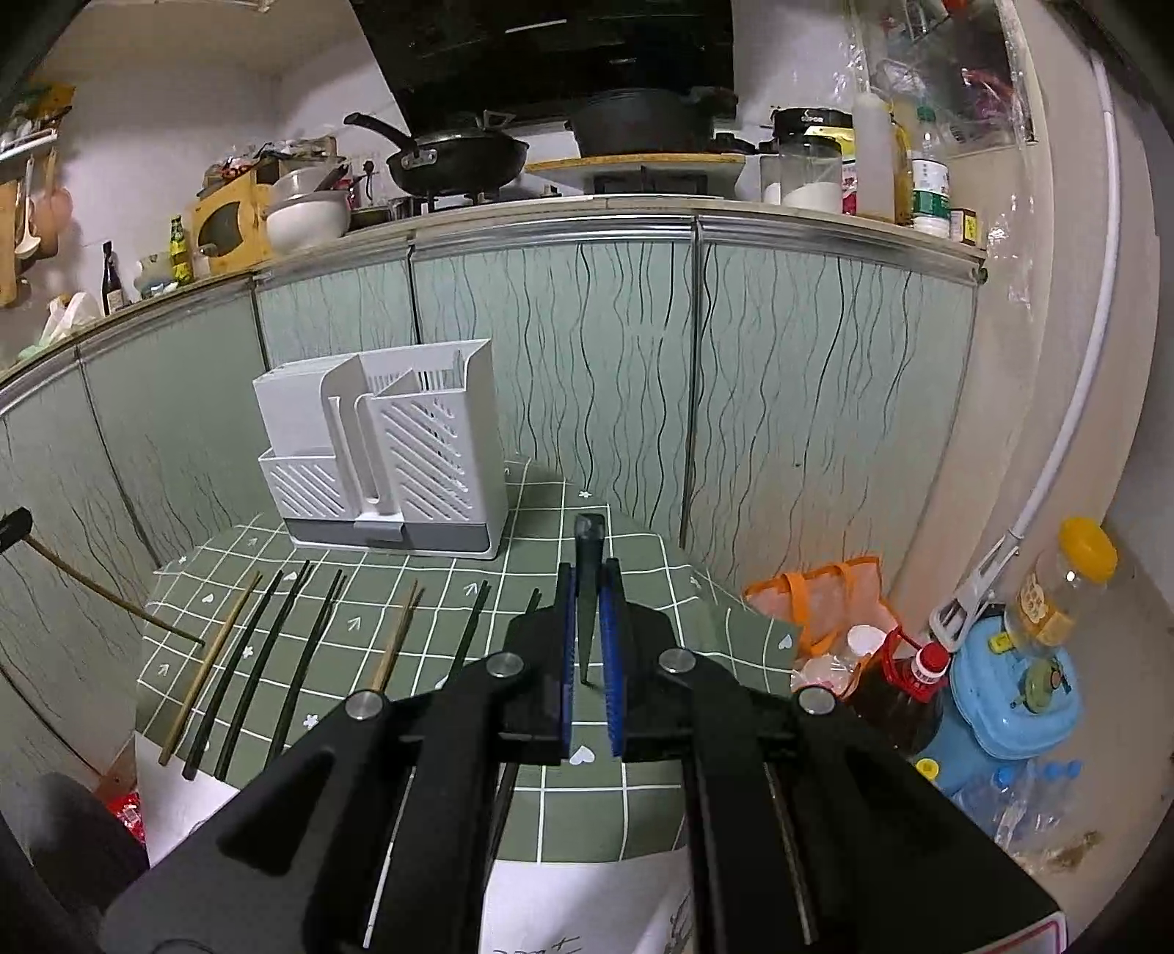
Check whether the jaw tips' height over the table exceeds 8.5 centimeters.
yes

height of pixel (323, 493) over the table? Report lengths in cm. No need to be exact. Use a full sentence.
Measured up from the table, pixel (323, 493) is at 7 centimeters.

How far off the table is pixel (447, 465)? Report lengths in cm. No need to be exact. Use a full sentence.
Pixel (447, 465) is 10 centimeters above the table.

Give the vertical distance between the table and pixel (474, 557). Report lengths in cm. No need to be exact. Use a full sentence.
Relative to the table, the height of pixel (474, 557) is 0 centimeters.

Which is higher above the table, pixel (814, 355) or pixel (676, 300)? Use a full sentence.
Of pixel (814, 355) and pixel (676, 300), pixel (676, 300) is higher.

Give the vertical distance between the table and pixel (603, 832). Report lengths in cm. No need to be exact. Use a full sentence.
Relative to the table, the height of pixel (603, 832) is 0 centimeters.

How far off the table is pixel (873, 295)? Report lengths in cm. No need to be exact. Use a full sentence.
Pixel (873, 295) is 23 centimeters above the table.

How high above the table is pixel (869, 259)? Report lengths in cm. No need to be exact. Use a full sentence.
Measured up from the table, pixel (869, 259) is at 28 centimeters.

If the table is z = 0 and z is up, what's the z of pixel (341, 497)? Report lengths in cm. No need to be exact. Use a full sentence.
Relative to the table, the height of pixel (341, 497) is 7 centimeters.

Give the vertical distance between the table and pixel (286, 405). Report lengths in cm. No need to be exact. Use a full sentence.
Pixel (286, 405) is 15 centimeters above the table.

